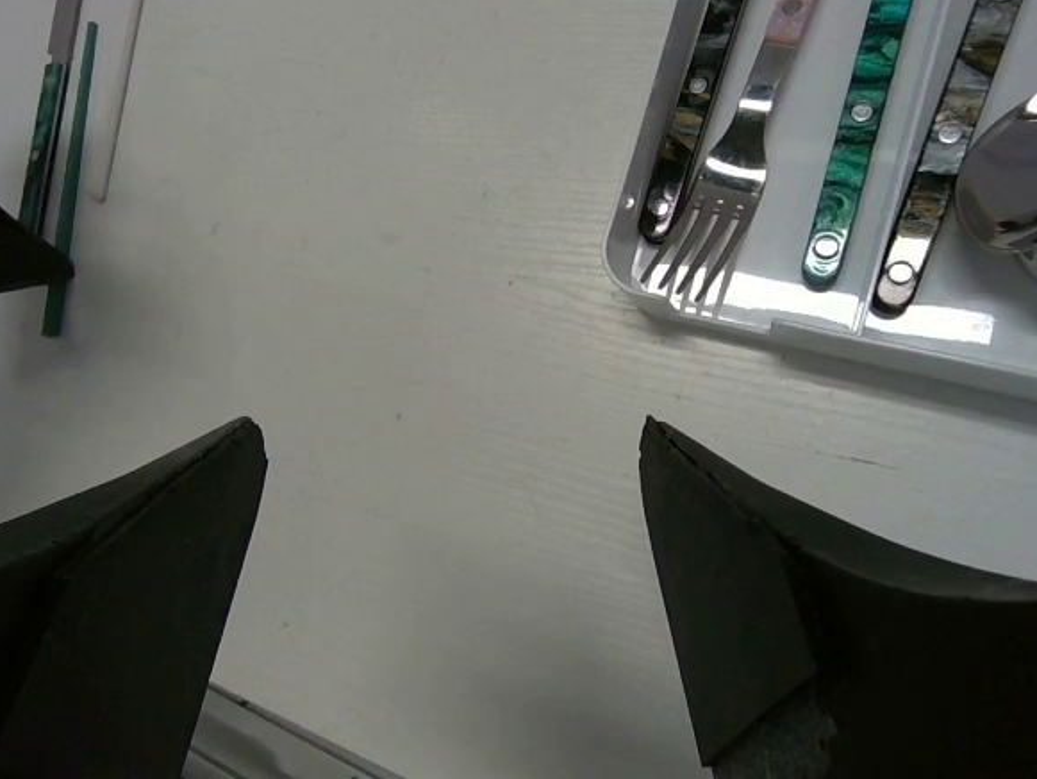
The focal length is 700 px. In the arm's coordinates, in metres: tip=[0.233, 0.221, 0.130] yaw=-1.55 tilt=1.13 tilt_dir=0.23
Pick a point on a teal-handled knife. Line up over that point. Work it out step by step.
Teal-handled knife: pixel (70, 0)
Going straight down, the gripper lands at: (596, 465)
Gap right in the image ≈ -0.312 m
Gap up in the image ≈ 0.284 m
Image right, in the arm's axes = (cos(yaw), sin(yaw)) = (cos(-1.55), sin(-1.55)) = (0.021, -1.000)
Image up, in the arm's axes = (-sin(yaw), cos(yaw)) = (1.000, 0.021)
Move = gap right × image right + gap up × image up = -0.312 × (0.021, -1.000) + 0.284 × (1.000, 0.021) = (0.277, 0.318) m
Target = tip + move = (0.233, 0.221) + (0.277, 0.318) = (0.510, 0.539) m
Length of the move = √(0.277² + 0.318²) = 0.422 m
Lined up before moving (within 0.02 m)? 0.422 ≥ 0.02, so no
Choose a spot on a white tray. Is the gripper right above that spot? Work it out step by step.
White tray: pixel (977, 322)
Going straight down, the gripper lands at: (596, 465)
Gap right in the image ≈ 0.122 m
Gap up in the image ≈ 0.041 m
Image right, in the arm's axes = (cos(yaw), sin(yaw)) = (cos(-1.55), sin(-1.55)) = (0.021, -1.000)
Image up, in the arm's axes = (-sin(yaw), cos(yaw)) = (1.000, 0.021)
Move = gap right × image right + gap up × image up = 0.122 × (0.021, -1.000) + 0.041 × (1.000, 0.021) = (0.044, -0.121) m
Target = tip + move = (0.233, 0.221) + (0.044, -0.121) = (0.277, 0.100) m
Length of the move = √(0.044² + (-0.121)²) = 0.129 m
Lined up (within 0.02 m)? 0.129 ≥ 0.02, so no
